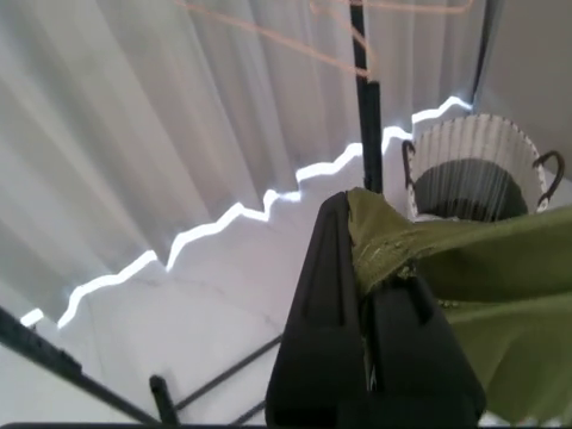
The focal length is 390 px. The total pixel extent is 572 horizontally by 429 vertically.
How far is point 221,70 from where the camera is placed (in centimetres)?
121.6

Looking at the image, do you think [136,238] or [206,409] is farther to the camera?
[136,238]

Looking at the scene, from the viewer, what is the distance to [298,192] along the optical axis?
1.63 meters

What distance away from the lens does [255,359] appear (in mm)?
1167

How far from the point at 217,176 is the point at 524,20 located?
1.25 meters

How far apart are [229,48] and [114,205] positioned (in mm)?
632

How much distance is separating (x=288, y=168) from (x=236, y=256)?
403mm

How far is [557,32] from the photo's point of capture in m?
1.22

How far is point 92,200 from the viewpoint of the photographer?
1.30 meters

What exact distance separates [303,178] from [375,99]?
95.9cm

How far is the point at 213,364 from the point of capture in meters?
1.20

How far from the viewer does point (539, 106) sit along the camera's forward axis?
1374 millimetres

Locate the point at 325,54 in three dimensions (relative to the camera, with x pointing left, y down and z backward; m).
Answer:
(-0.148, -0.572, -1.363)

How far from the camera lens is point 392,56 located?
1.48m

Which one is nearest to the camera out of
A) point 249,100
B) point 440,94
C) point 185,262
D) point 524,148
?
point 524,148

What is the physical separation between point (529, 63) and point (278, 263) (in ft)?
3.90

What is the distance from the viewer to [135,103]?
1.17 m

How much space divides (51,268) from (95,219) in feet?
0.79

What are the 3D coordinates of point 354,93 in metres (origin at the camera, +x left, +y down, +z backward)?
(-0.282, -0.486, -1.529)

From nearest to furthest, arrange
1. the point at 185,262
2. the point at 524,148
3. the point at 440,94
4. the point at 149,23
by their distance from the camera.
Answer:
the point at 524,148 < the point at 149,23 < the point at 185,262 < the point at 440,94

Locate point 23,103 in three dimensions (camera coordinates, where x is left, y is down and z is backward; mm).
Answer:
(671, -286, -1040)

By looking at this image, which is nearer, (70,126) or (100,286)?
(70,126)

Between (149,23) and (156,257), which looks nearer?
(149,23)
